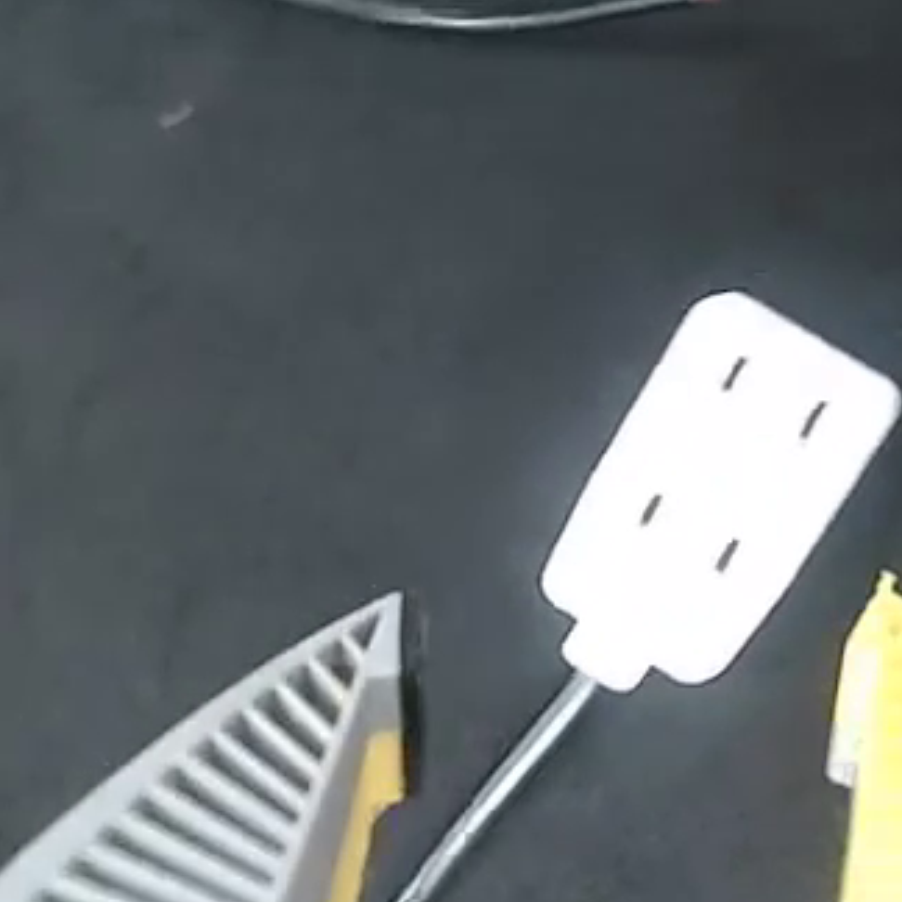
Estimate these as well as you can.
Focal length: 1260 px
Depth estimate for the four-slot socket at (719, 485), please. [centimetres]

About 17.8 centimetres from the camera.

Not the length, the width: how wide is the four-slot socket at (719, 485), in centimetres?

Probably around 3.2 centimetres.

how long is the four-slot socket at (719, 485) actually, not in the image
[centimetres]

It's 5.8 centimetres long.

